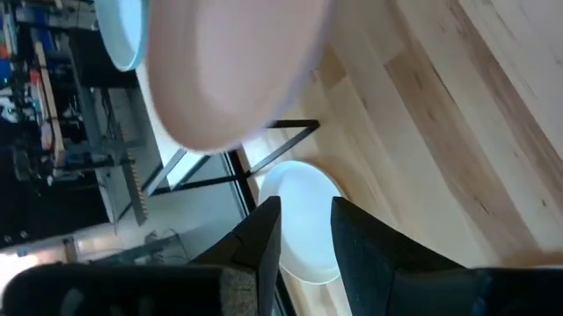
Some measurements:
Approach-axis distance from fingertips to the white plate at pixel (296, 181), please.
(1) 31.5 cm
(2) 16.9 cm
(1)

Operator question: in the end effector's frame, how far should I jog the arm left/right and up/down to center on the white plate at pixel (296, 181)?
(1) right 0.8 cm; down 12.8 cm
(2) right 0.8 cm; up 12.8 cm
(1)

